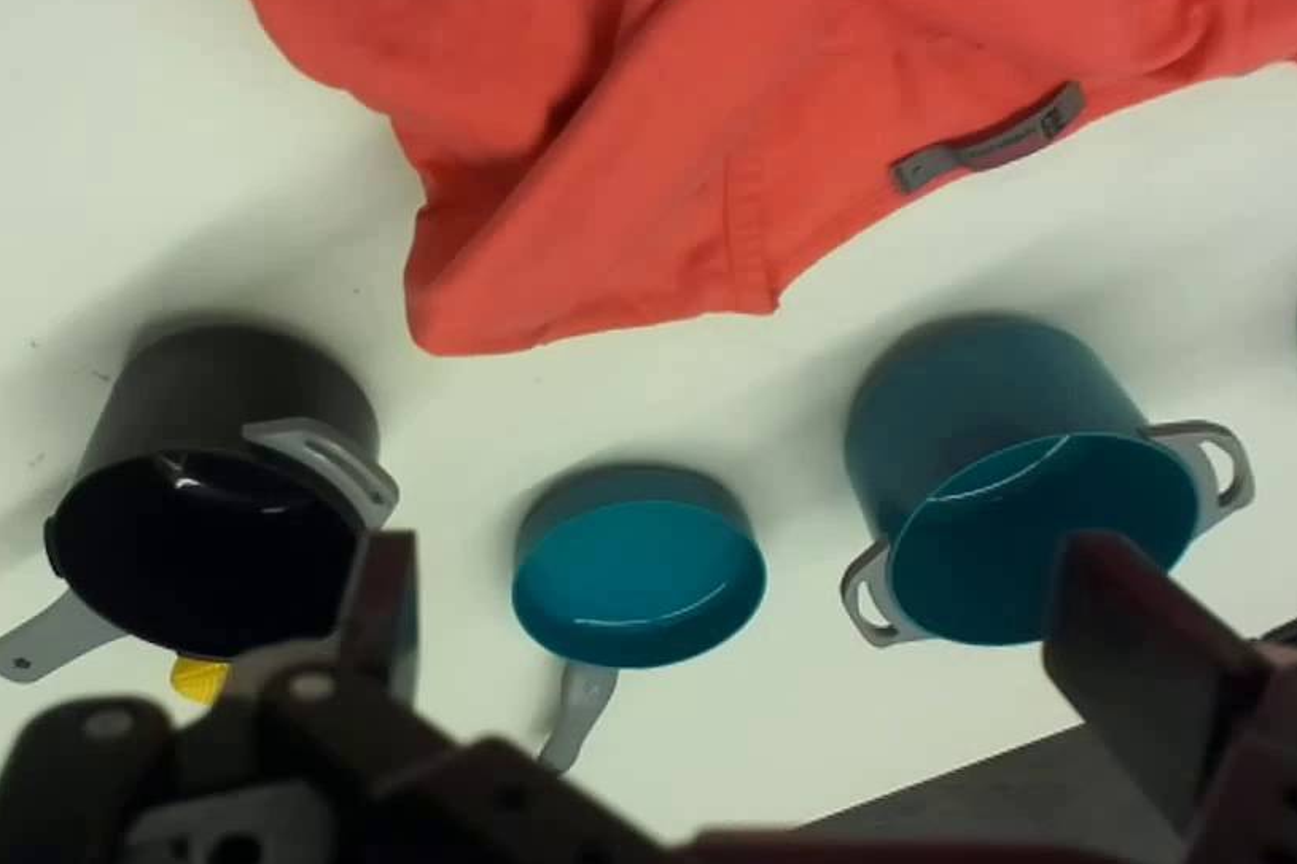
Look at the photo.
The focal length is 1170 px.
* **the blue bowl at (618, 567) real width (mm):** 114
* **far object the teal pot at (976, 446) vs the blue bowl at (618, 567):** blue bowl
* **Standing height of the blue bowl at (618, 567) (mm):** 22
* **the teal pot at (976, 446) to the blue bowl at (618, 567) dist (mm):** 186
